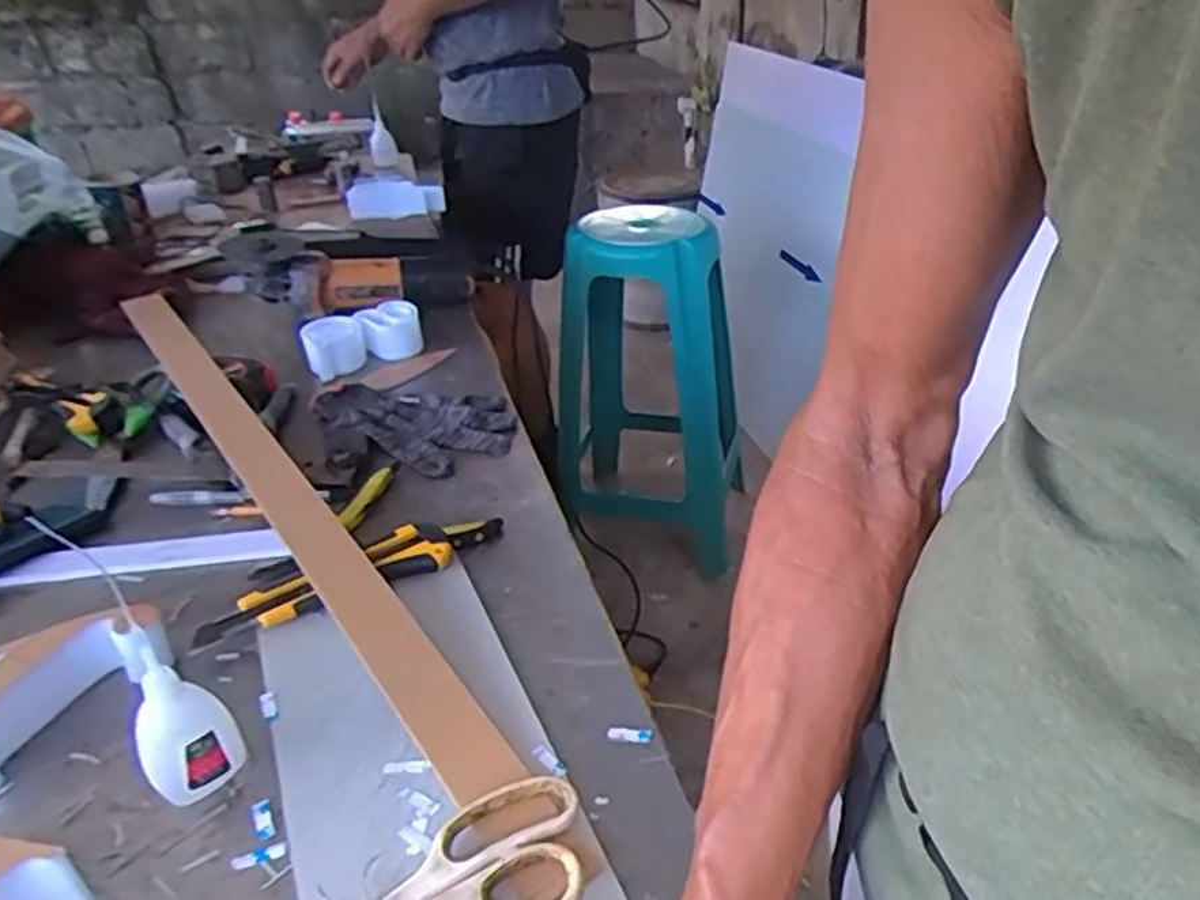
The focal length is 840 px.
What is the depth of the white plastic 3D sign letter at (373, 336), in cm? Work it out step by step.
Edges: (304, 355), (420, 321)
Real size ≈ 13.3 cm
Size in the image = √((420 - 304)² + (355 - 321)²) = 121 px
Depth = focal length × real size / size in the image = 840 × 13.3 / 121 = 92.3 cm
